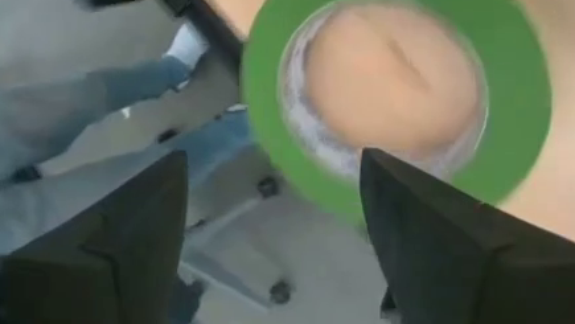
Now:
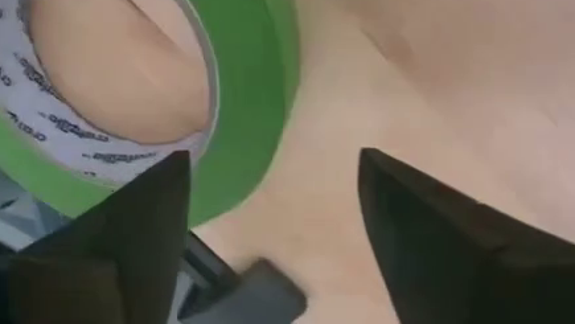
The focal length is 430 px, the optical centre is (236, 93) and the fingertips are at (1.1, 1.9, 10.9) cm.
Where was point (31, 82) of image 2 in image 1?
[301, 104]
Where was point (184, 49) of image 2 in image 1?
[436, 88]
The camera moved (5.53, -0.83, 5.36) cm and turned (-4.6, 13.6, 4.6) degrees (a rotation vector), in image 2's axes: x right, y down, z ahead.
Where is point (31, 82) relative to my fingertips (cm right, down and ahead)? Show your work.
In image 1: (301, 104)
Lens distortion: small
With the camera's turn undone = (301, 104) rotated by (4.6, -13.6, -4.6) degrees = (198, 68)
Shift in x = 198 - 31 = 167 px
Pixels from centre = 198 - 236 = -38 px
Depth = (focal length · move right - pixels from centre · move ahead) / shift = (430 · 5.53 - (-38) · 5.36) / 167 = (2377.9 - (-203.68)) / 167 = 2581.58 / 167 = 15.5 cm
Right of the camera = (x - centre x) · depth / focal length = (31 - 236) · 15.5 / 430 = -7.4 cm
Down from the camera = (y - centre y) · depth / focal length = (82 - 93) · 15.5 / 430 = -0.4 cm
Offset = (right, down, depth) - fingertips = (-7.4, -0.4, 15.5) - (1.1, 1.9, 10.9) = (-8.5, -2.3, 4.6) cm
Between the fingers? no
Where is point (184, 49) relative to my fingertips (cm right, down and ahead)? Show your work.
In image 1: (436, 88)
Lens distortion: small
With the camera's turn undone = (436, 88) rotated by (4.6, -13.6, -4.6) degrees = (321, 44)
Shift in x = 321 - 184 = 137 px
Pixels from centre = 321 - 236 = 85 px
Depth = (focal length · move right - pixels from centre · move ahead) / shift = (430 · 5.53 - 85 · 5.36) / 137 = (2377.9 - 455.6) / 137 = 1922.3 / 137 = 14.0 cm
Right of the camera = (x - centre x) · depth / focal length = (184 - 236) · 14.0 / 430 = -1.7 cm
Down from the camera = (y - centre y) · depth / focal length = (49 - 93) · 14.0 / 430 = -1.4 cm
Offset = (right, down, depth) - fingertips = (-1.7, -1.4, 14.0) - (1.1, 1.9, 10.9) = (-2.8, -3.3, 3.1) cm
Between the fingers? no
